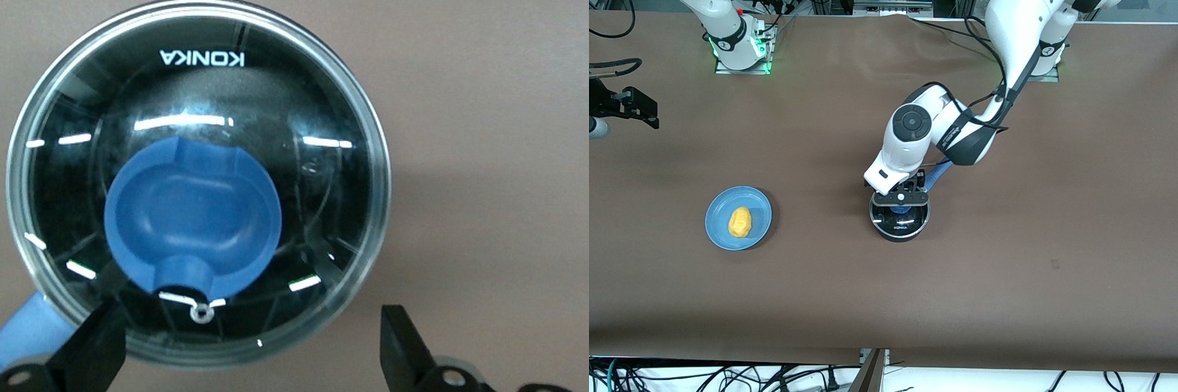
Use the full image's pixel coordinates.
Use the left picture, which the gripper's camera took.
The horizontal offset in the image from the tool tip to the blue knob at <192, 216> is 0.9 inches left.
